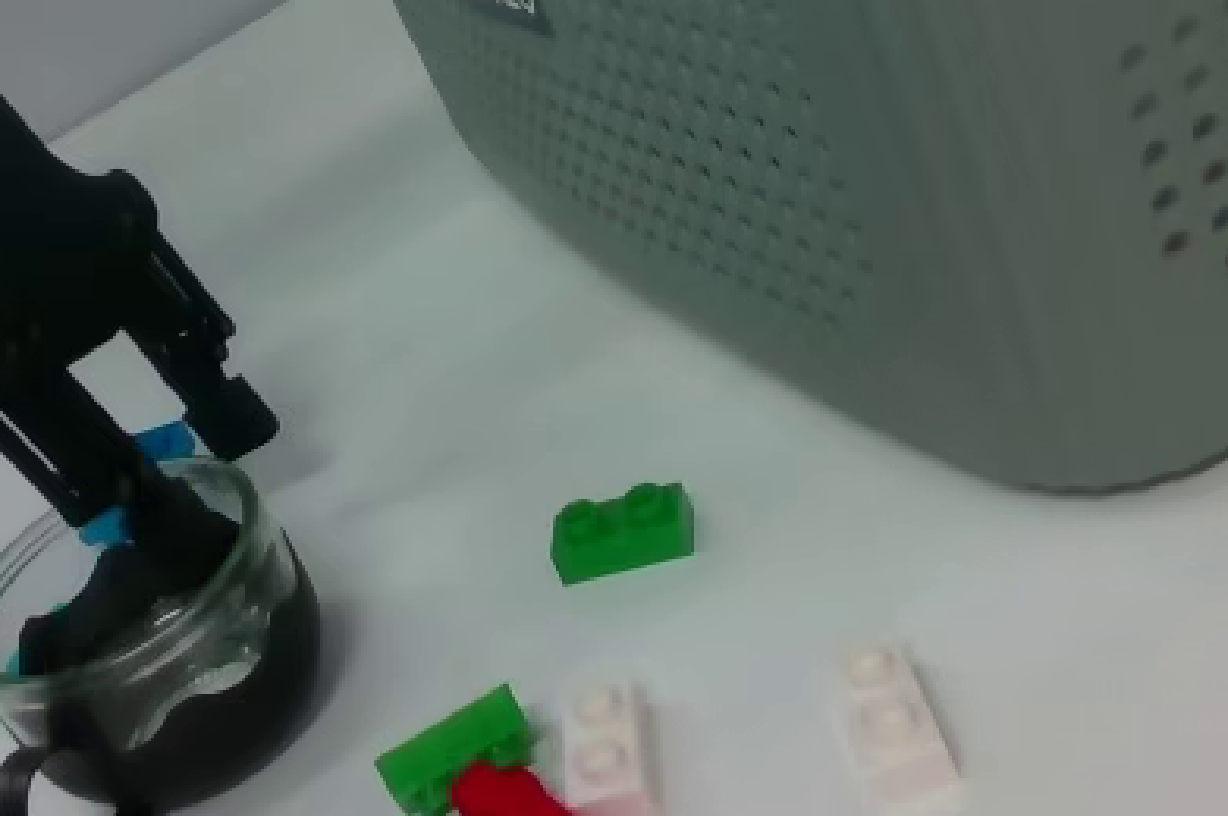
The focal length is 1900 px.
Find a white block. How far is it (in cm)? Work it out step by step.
Pixel: (896, 745)
Opposite edges: (849, 750), (934, 718)
Apparent span = sqrt((934 - 849)^2 + (750 - 718)^2) = 91 px
True span ≈ 1.7 cm
Distance from the camera = focal length * true span / apparent span = 1900 * 1.7 / 91 = 35.5 cm
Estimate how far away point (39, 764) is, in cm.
41.4
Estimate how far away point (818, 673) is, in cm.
38.3
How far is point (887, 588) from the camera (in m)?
0.395
